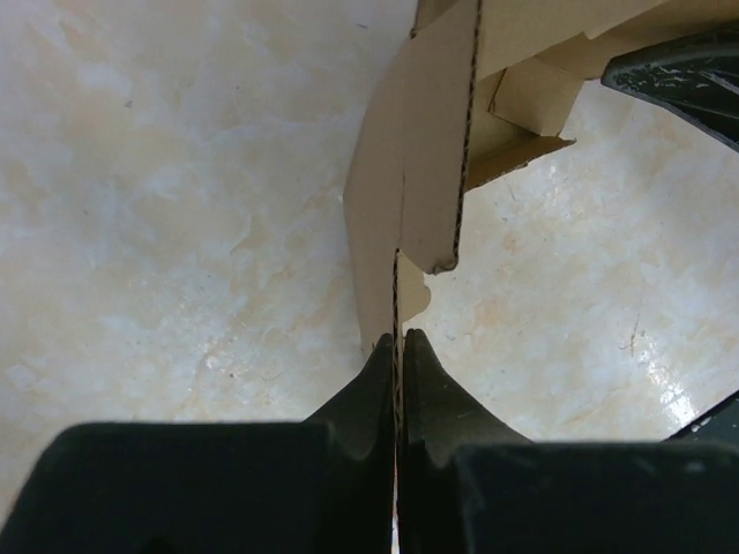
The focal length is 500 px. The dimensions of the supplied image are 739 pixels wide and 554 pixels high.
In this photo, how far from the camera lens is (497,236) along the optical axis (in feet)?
1.01

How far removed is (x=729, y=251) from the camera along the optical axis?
325mm

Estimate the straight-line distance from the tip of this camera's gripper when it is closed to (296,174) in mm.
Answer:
166

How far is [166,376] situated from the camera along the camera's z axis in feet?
1.03

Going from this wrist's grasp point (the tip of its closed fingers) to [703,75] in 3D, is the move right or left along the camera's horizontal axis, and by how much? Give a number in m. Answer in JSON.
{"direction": "right", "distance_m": 0.111}

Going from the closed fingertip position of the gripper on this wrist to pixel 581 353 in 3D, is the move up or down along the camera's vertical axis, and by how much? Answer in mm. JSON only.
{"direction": "down", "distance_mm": 34}

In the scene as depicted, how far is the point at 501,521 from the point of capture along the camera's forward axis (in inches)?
1.18

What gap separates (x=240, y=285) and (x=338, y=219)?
70 millimetres

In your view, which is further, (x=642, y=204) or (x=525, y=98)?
(x=642, y=204)

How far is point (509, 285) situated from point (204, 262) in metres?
0.19

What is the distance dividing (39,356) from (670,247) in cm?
40.1

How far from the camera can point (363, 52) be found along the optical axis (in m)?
0.27

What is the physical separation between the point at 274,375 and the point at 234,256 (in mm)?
80

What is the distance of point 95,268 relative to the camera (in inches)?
11.50

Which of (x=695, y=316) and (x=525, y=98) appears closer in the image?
(x=525, y=98)

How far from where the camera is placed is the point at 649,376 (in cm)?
34.8

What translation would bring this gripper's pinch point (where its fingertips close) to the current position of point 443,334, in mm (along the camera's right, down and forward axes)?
(38, 18, 174)

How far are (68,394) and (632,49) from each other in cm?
35.5

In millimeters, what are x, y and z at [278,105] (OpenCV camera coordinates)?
(-49, -93, 276)

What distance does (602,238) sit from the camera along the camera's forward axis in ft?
1.03

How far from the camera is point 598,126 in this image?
0.961 feet

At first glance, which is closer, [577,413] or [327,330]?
[327,330]

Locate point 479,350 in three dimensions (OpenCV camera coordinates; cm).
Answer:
(7.4, 4.9, 32.9)

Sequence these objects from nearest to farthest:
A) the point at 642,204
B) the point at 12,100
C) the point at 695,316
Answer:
the point at 12,100
the point at 642,204
the point at 695,316

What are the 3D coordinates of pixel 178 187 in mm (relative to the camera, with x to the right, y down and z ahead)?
(-105, -49, 283)

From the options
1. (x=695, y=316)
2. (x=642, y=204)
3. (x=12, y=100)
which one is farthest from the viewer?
(x=695, y=316)

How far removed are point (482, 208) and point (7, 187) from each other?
0.26 metres
